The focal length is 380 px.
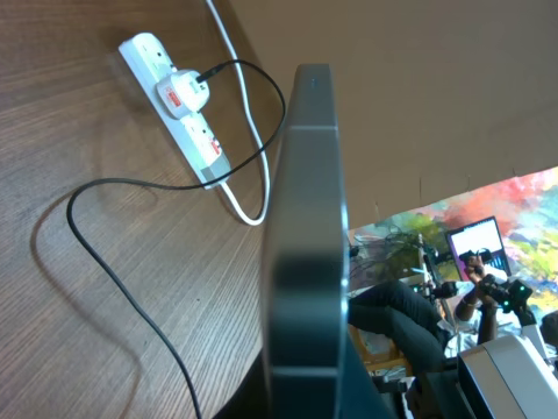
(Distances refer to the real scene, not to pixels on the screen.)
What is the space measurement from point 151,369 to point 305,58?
2.218ft

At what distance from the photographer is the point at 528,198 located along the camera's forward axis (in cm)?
229.5

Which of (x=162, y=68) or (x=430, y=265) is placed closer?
(x=162, y=68)

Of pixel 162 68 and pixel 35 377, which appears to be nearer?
pixel 35 377

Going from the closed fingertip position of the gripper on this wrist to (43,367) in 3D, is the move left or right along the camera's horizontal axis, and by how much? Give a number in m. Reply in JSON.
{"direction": "left", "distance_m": 0.179}

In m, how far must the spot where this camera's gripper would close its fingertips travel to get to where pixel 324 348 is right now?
0.05

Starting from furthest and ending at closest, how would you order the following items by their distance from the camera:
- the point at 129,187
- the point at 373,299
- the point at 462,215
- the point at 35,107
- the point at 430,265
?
the point at 462,215, the point at 430,265, the point at 373,299, the point at 129,187, the point at 35,107

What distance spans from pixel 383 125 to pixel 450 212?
187.3 centimetres

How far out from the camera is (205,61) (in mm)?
629

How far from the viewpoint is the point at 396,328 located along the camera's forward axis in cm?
163.4

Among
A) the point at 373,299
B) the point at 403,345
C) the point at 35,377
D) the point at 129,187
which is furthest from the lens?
the point at 373,299

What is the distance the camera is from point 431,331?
67.97 inches

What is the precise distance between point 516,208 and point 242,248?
240.8 cm

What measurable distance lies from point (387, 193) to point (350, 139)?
0.17m

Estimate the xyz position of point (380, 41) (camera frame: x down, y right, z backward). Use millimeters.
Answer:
(-346, 210, -758)

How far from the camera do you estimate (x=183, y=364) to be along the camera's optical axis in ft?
1.30

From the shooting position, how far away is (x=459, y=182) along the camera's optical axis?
0.87 metres

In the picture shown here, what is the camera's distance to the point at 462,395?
17.6 cm

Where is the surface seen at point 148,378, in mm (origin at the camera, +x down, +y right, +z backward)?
(158, -121, -360)

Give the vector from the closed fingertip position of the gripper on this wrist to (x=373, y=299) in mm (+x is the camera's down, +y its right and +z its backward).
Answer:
(404, 456, -1707)

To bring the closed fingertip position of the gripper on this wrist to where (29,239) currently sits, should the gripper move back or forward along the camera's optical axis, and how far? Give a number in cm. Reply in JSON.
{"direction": "forward", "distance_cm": 21.3}

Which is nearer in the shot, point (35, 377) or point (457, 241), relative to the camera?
point (35, 377)

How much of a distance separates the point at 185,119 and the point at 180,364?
0.955ft

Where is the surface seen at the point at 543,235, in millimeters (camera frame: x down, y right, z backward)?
(176, 1784, -2381)

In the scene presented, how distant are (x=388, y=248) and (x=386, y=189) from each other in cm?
175.4

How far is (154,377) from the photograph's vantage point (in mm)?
367

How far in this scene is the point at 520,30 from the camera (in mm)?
686
